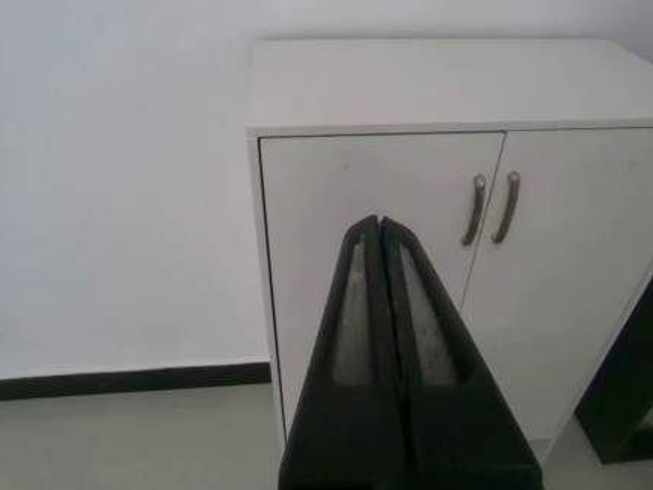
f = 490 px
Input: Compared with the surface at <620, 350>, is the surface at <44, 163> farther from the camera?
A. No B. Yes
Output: A
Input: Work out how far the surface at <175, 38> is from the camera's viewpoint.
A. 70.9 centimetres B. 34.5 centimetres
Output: A
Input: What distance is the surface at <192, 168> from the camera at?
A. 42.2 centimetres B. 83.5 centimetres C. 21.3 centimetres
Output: B
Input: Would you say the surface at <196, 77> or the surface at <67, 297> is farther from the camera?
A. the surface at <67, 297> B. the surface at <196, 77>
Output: A
